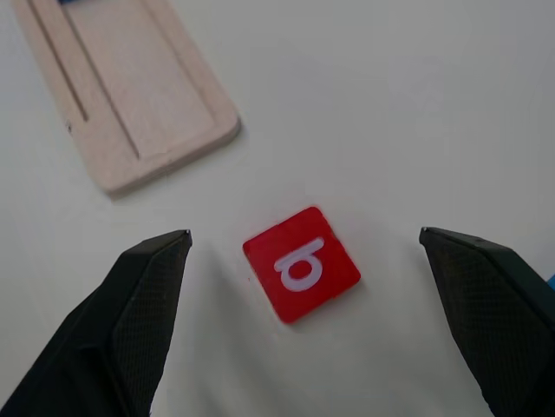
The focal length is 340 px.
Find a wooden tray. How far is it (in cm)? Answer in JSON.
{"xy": [143, 104], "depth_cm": 14.1}
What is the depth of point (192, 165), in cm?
13.6
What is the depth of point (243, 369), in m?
0.109
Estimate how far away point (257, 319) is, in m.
0.113
